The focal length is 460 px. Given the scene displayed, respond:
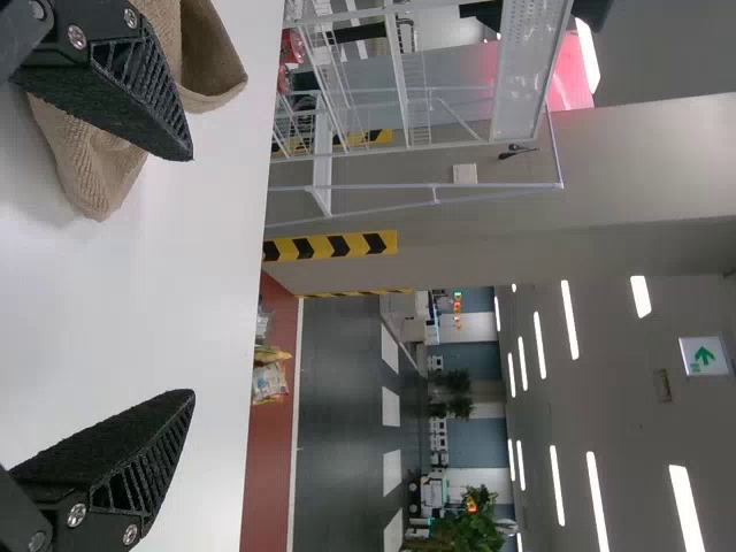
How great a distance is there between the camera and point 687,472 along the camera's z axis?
10.792 feet

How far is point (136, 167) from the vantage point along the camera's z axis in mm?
352

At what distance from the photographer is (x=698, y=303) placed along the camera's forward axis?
9.909 feet

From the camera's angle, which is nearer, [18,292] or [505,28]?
[18,292]

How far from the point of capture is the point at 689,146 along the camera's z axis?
2171mm

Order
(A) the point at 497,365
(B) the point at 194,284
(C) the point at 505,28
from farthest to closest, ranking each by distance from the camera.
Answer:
(A) the point at 497,365 → (C) the point at 505,28 → (B) the point at 194,284

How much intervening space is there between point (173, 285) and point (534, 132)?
70.19 inches

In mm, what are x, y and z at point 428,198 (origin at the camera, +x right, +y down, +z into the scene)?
(282, -385, 2327)

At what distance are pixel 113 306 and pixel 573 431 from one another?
7.021m

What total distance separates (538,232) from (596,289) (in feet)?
11.290

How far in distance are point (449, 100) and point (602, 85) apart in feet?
10.049

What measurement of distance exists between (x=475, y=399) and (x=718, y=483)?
6.540 m

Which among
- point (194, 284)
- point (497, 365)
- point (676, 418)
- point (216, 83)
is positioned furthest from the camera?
point (497, 365)

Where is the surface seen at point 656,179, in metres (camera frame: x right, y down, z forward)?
(1.349, -0.447, 2.142)

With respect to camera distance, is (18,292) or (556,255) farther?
(556,255)

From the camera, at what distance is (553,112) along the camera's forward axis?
237.9 cm

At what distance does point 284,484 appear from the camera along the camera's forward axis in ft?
8.918

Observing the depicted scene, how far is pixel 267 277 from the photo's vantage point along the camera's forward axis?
2675mm

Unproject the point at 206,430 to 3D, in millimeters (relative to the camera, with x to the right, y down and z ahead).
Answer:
(-162, 153, 437)

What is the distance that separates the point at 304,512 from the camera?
303.2 cm

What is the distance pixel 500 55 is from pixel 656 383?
3295 millimetres

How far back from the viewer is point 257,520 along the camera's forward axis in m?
2.311
